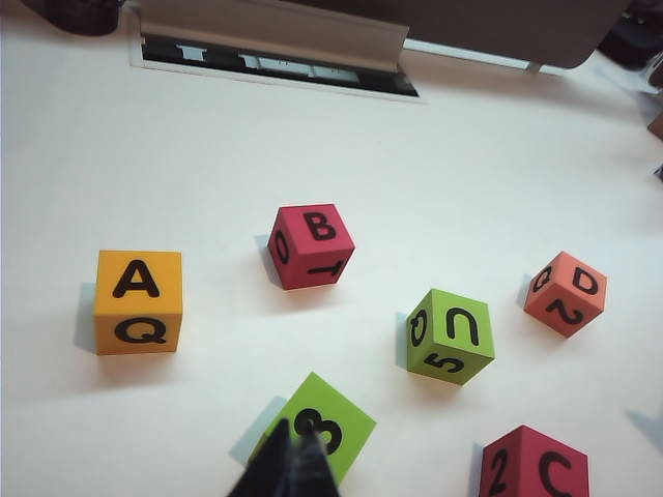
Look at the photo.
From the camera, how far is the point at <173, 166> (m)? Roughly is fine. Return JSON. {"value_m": 0.45}
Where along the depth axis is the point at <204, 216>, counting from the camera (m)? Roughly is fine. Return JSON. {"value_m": 0.42}
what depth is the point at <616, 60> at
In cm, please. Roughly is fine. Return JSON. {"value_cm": 113}
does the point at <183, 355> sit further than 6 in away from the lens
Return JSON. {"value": true}
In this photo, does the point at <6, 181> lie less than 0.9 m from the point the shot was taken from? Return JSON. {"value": true}
